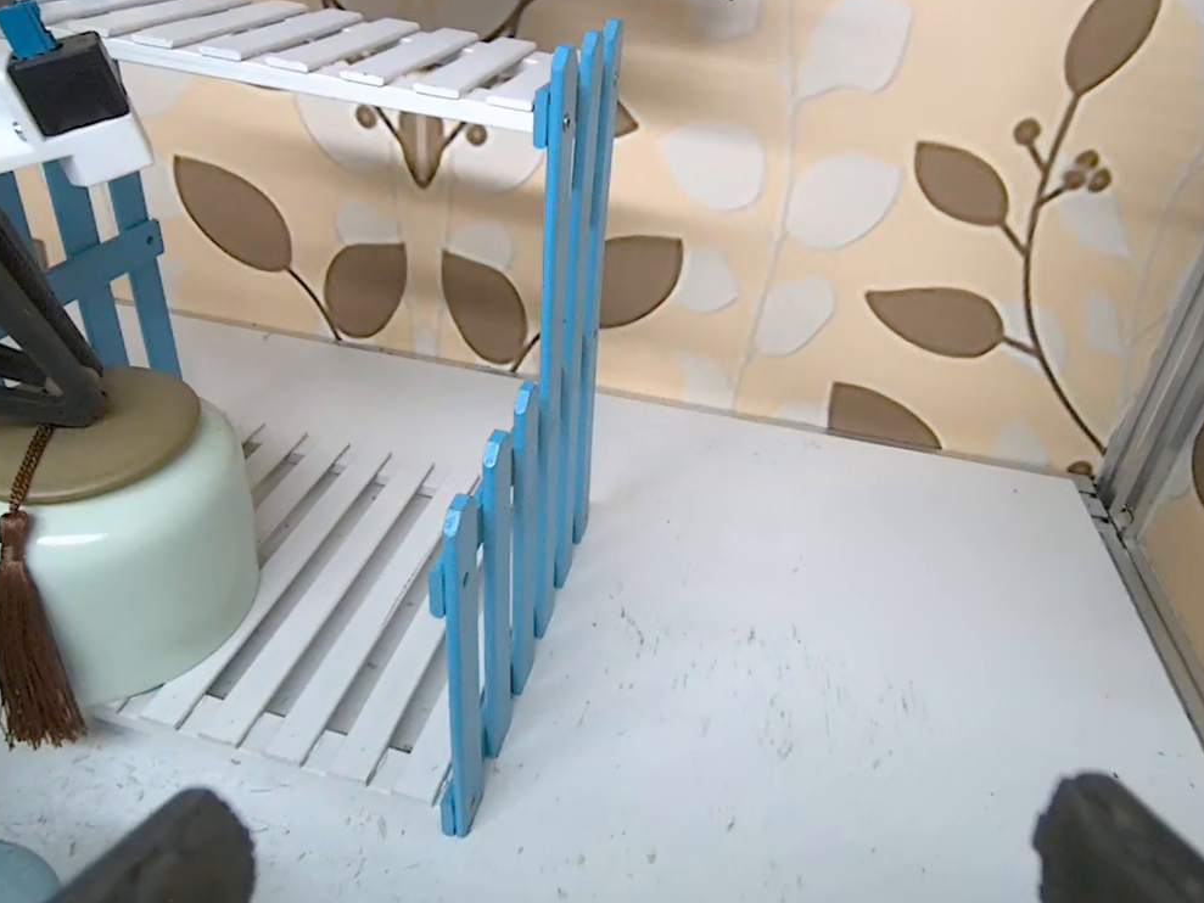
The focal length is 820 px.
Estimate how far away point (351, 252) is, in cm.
67.7
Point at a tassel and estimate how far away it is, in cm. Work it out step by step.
Position in the image: (38, 713)
Edges: (14, 484), (44, 743)
Size in the image = √((44 - 14)² + (743 - 484)²) = 261 px
Real size ≈ 11.1 cm
Distance = focal length · real size / size in the image = 820 · 11.1 / 261 = 34.9 cm
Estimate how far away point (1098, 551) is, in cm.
57.6
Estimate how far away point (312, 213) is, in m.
0.664
